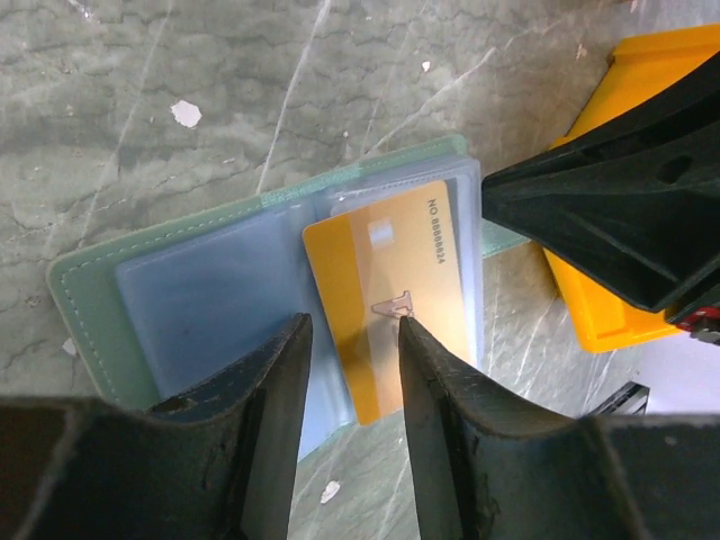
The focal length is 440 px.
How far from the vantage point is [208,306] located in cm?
12.8

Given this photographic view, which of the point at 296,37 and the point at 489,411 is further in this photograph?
the point at 296,37

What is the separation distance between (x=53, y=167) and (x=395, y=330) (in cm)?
11.5

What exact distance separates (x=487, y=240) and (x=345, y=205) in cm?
10.9

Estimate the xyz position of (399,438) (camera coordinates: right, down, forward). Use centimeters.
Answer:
(2.0, 8.1, 21.5)

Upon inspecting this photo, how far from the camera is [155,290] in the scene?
11.9cm

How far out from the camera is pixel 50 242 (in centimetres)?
10.5

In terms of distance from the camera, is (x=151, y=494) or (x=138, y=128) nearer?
(x=151, y=494)

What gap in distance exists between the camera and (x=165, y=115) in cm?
11.5

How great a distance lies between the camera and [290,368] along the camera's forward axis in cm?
11.2

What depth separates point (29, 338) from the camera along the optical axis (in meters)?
0.107

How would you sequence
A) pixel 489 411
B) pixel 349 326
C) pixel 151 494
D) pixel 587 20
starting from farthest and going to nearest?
pixel 587 20 > pixel 349 326 > pixel 489 411 > pixel 151 494

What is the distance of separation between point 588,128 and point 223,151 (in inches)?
8.37

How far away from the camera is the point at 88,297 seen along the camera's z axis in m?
0.113

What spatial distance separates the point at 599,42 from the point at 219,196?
0.821 feet

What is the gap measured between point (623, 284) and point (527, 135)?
0.099m

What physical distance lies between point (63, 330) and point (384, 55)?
5.25 inches

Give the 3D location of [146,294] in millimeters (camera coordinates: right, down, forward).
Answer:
(-57, 6, 118)

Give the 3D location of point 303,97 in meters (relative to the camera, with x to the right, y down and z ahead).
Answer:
(-0.018, -0.056, 0.140)

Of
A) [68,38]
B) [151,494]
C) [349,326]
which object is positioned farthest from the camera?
[349,326]

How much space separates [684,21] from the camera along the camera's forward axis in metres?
0.336

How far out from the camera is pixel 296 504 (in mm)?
179

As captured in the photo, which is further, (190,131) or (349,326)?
(349,326)
